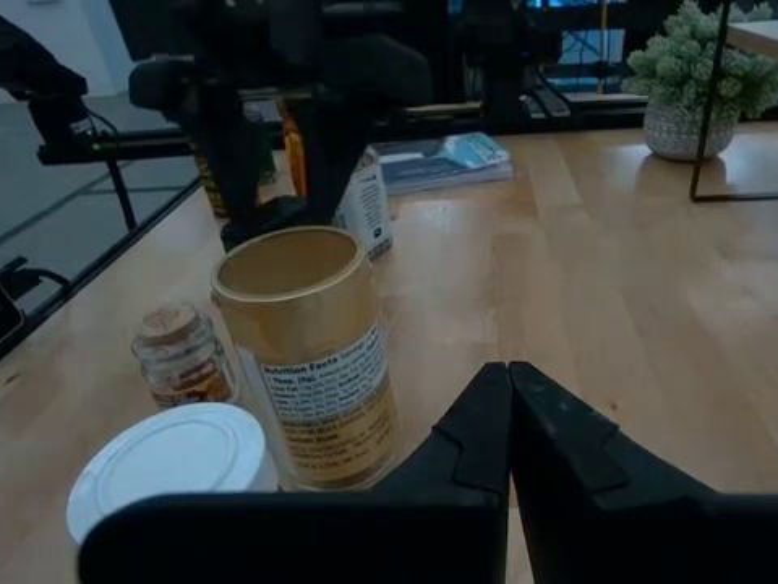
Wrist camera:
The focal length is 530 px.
Query: Relative to the gripper, how far over to the left or right is the white-lidded jar at (170,471)? Answer in a sentence.
Result: Measured sideways from the fingers, the position of the white-lidded jar at (170,471) is 78 mm to the left.
Query: If the hand keeps moving straight where it points, how far until the fingertips are level with the gold-lidded jar at (300,373)? Answer in a sentence.
Result: The gripper's remaining advance to be level with the gold-lidded jar at (300,373) is 77 mm.
Query: In the wrist camera's image, what's the vertical gap between the white-lidded jar at (170,471) and the gripper's pointing direction? Answer in a sentence.
Result: Relative to where the jaws point in the wrist view, the white-lidded jar at (170,471) is 27 mm down.
